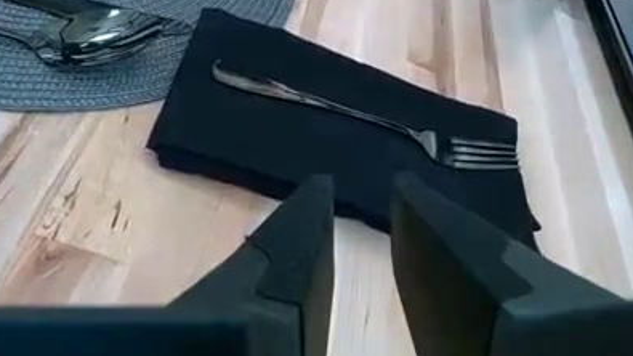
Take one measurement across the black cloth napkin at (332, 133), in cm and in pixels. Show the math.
True size ≈ 23.9 cm
Edges: (173, 82), (525, 196)
Size in pixels = √((525 − 173)² + (196 − 82)²) = 370 px
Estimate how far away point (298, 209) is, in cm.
8.7
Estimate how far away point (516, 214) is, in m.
0.336
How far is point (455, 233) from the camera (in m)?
0.077
